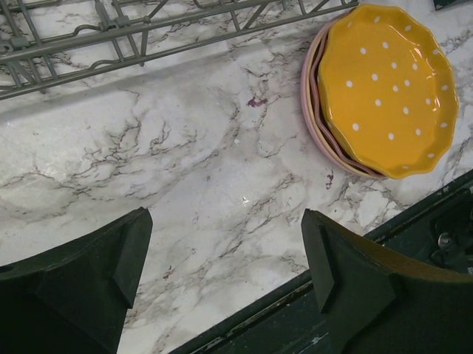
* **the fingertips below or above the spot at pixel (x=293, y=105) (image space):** below
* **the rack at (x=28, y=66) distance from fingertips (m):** 0.225
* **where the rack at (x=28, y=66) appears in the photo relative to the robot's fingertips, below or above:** above
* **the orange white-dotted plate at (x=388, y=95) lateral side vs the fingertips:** right
